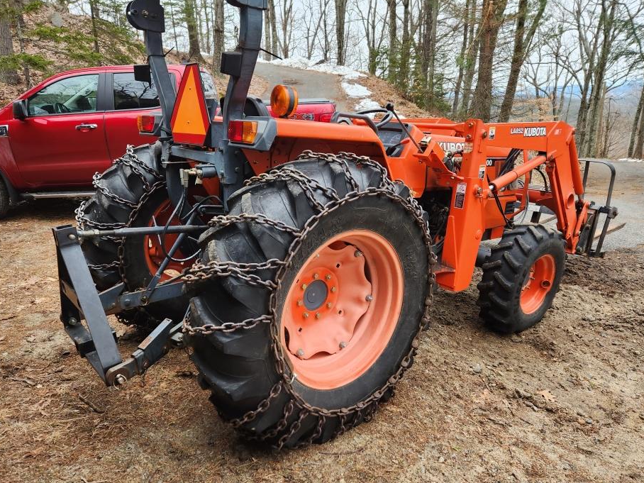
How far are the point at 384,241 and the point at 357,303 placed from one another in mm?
407

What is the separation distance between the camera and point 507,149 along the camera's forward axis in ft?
14.0

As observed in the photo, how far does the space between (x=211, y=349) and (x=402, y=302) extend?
41.9 inches

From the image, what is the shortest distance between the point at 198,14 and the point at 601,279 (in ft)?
65.5

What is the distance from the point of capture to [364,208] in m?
2.13

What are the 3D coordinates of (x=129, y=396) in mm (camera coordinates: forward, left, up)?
(2611, 1058, -850)

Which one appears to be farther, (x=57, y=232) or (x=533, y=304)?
(x=533, y=304)

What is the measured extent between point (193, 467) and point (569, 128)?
145 inches

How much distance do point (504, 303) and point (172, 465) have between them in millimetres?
2410

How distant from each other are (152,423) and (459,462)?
1.50 metres

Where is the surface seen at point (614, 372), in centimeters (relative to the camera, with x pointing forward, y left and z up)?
(311, -195, -87)

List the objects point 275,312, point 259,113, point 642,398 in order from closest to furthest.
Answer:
point 275,312, point 259,113, point 642,398

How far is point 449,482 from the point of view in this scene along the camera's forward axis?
6.72 ft

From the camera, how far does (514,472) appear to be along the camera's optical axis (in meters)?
2.14

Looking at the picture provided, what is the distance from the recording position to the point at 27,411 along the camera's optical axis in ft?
8.05

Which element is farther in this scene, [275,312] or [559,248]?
[559,248]

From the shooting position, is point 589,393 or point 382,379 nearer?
point 382,379

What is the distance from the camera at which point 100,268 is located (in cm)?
286

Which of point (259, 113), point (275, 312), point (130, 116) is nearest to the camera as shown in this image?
point (275, 312)

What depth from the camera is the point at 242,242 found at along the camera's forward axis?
1.85 m

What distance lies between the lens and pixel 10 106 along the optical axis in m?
6.29

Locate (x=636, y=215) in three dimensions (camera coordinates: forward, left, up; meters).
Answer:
(8.52, -5.74, 0.47)

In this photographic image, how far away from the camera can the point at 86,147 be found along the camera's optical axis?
6322mm
